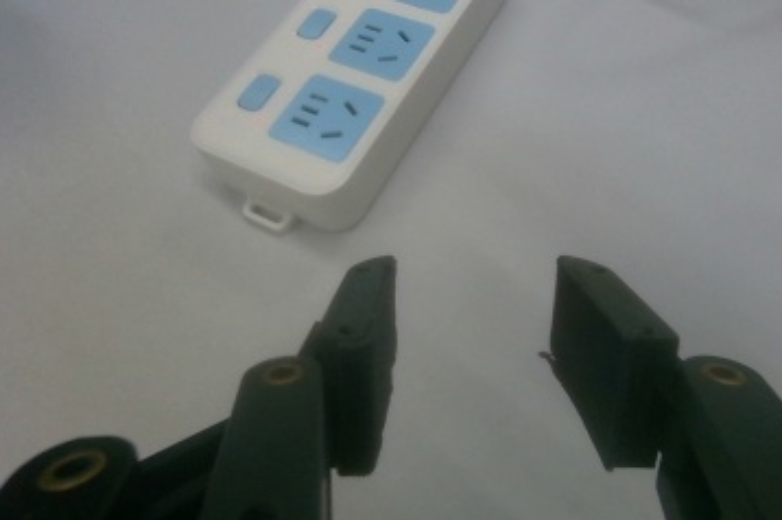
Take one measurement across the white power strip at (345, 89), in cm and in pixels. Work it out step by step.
True size ≈ 7.5 cm
Endpoints: (268, 39), (414, 135)
Size in pixels = √((414 − 268)² + (135 − 39)²) = 175 px
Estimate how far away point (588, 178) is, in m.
0.197
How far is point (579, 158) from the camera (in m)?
0.201
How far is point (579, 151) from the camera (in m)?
0.202
